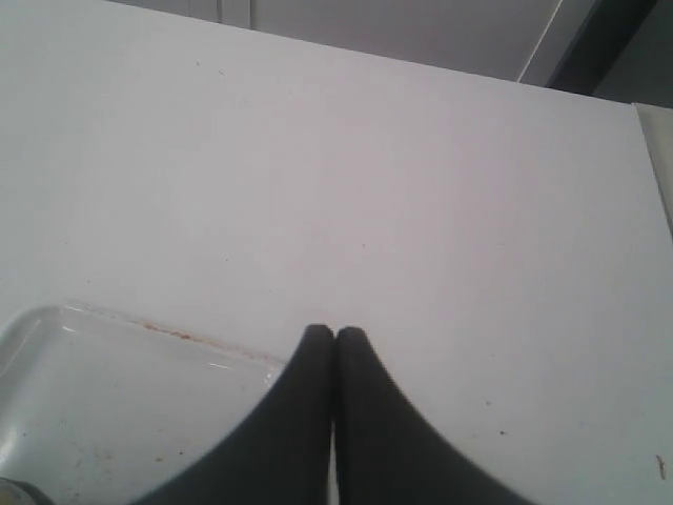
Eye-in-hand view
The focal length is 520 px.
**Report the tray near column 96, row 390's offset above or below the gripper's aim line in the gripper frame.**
down 5.2in

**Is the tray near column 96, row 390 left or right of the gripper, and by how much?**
left 5.7in

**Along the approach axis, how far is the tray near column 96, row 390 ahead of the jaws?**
6.5in

